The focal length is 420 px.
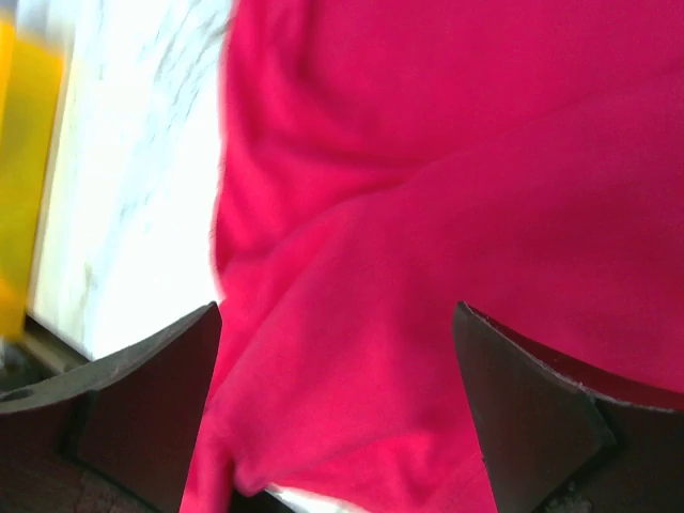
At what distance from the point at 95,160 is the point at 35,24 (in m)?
0.28

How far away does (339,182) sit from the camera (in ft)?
0.76

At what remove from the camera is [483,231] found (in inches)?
6.76

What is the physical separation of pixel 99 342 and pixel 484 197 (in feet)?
1.26

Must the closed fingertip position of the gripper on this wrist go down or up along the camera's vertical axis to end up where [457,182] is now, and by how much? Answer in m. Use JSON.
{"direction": "up", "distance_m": 0.053}

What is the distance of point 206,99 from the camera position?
322 millimetres

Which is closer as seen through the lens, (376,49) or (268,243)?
(376,49)

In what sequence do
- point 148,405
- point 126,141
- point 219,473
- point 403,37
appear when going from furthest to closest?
point 126,141 → point 219,473 → point 403,37 → point 148,405

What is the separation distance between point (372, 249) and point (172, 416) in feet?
0.35

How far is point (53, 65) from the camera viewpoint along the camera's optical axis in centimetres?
47.6

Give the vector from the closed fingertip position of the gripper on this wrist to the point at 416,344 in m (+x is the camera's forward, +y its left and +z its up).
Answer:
(0.036, -0.036, -0.018)

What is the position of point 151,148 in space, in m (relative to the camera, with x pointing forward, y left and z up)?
(0.364, 0.166, 0.096)

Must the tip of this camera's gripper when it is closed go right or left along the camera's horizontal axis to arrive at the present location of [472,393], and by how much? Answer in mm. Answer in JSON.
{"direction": "right", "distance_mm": 43}

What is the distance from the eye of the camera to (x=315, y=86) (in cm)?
25.1

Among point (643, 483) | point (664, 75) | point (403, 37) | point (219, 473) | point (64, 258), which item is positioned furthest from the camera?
point (64, 258)

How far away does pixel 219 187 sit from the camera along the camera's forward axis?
303 millimetres

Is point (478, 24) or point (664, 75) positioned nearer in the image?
point (664, 75)

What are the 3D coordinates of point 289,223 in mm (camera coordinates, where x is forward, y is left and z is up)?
(257, 31, 21)

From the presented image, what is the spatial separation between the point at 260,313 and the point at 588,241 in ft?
0.58

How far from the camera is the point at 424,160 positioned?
0.21 meters

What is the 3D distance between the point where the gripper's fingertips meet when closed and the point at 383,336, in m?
0.05

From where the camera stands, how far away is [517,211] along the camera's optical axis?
0.17 meters

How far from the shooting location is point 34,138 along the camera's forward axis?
0.47 metres

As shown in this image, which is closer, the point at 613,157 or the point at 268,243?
the point at 613,157

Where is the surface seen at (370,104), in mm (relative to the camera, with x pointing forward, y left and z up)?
(229, -17, 84)

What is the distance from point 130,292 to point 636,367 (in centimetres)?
36.8

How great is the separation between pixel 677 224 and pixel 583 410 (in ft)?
0.36
